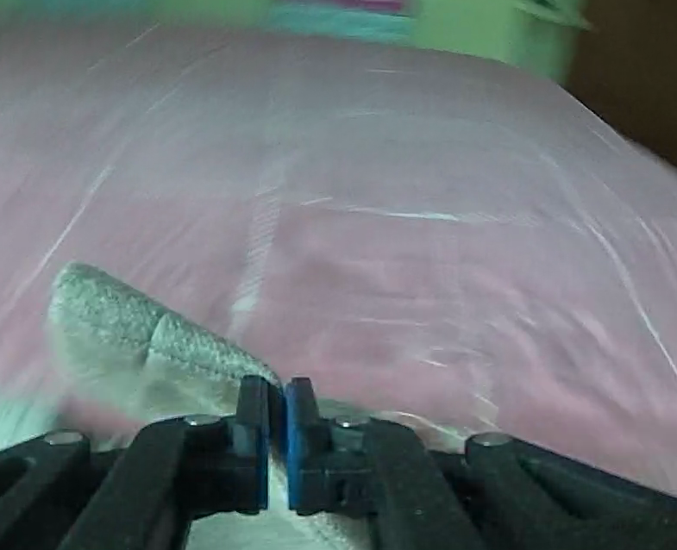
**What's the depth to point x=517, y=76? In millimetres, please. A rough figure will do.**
About 1128 mm.

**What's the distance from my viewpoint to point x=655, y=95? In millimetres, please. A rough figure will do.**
About 2603 mm.

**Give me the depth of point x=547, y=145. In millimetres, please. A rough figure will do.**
About 759 mm.

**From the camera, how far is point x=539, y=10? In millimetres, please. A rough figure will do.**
About 2079 mm.

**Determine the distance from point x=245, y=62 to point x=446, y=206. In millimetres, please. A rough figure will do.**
About 561 mm.

